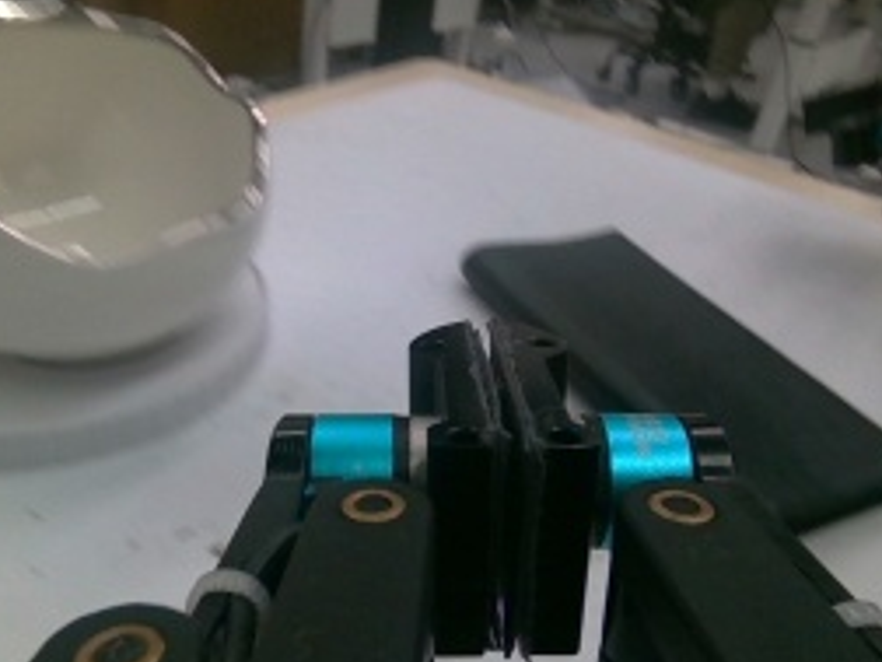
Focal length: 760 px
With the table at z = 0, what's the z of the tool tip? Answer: 11.0 cm.
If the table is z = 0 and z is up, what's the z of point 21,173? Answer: 5.2 cm.
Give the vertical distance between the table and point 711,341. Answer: 1.8 cm.
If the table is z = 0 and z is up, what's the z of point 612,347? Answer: 1.9 cm.
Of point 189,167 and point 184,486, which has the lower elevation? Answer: Point 184,486.
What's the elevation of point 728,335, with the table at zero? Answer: 1.8 cm.
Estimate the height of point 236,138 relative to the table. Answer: 7.9 cm.
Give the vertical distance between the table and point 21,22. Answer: 11.0 cm.
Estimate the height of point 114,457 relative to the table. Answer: 0.0 cm.
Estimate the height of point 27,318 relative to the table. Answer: 4.7 cm.
